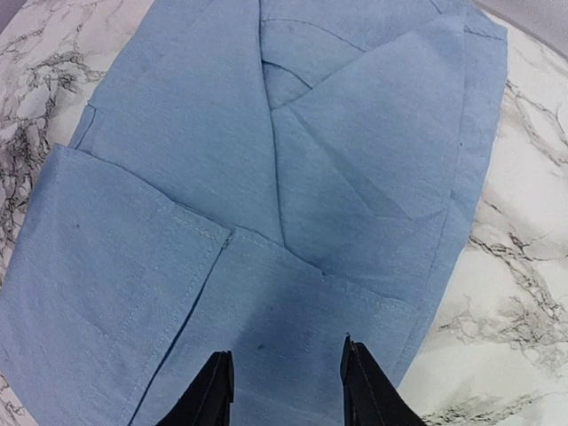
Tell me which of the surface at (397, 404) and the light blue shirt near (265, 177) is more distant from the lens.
The light blue shirt near (265, 177).

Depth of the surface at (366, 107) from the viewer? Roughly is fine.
Roughly 157 millimetres.

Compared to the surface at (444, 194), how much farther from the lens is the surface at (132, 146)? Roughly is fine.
Roughly 23 millimetres.

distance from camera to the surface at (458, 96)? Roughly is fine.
Roughly 154 millimetres.

